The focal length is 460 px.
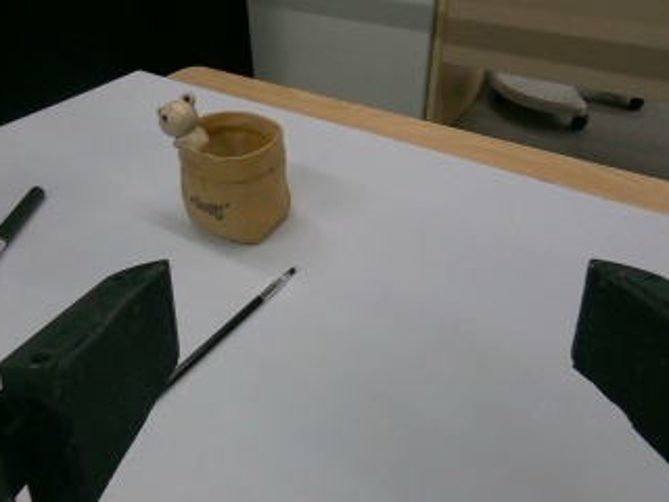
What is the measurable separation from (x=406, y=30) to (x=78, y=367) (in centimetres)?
153.9

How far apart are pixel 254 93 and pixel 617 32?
1.080 meters

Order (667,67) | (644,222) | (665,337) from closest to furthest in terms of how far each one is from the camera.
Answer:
(665,337)
(644,222)
(667,67)

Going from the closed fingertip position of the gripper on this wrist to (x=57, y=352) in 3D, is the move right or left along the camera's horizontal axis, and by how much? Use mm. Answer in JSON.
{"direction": "left", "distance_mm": 46}

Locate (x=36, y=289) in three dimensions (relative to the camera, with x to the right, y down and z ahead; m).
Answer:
(-0.211, 0.027, 0.319)

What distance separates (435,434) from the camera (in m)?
0.236

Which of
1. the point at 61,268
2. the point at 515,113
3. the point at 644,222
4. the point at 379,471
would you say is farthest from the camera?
the point at 515,113

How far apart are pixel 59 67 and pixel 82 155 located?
0.801 m

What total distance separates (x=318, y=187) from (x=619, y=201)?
274 mm

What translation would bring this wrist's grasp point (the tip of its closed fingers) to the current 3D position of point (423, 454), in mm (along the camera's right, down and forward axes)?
(36, 96, 115)

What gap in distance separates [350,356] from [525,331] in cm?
11.2

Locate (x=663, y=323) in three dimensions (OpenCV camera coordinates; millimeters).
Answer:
(54, 12, 74)

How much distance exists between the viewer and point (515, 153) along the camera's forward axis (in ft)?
1.580

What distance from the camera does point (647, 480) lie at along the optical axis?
0.217 metres

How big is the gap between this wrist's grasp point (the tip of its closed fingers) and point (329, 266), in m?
0.219

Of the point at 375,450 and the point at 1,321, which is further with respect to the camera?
the point at 1,321

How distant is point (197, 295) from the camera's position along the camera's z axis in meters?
0.312

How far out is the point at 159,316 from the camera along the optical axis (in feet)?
0.281

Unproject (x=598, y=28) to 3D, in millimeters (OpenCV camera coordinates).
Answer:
(701, -590, 1195)

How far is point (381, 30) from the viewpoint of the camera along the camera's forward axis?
1.439 meters

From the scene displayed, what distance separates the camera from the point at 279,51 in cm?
164.2

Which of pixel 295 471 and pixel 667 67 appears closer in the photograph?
pixel 295 471

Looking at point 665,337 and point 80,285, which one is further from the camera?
point 80,285

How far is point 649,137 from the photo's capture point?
171.0cm

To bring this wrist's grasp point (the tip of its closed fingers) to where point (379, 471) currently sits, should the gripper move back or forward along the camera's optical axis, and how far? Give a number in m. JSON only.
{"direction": "forward", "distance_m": 0.110}

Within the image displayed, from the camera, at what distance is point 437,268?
32.8 centimetres

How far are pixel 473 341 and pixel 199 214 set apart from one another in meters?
0.215
